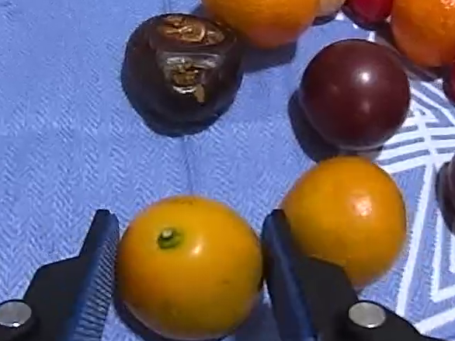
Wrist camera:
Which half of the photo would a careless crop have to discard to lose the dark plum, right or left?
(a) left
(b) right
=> b
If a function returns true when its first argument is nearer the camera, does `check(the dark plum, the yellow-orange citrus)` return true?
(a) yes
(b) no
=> b
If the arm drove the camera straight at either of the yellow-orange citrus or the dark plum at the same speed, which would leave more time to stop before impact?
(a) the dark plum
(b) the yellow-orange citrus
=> a
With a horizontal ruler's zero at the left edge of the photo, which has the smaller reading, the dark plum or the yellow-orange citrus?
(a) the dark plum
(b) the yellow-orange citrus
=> b
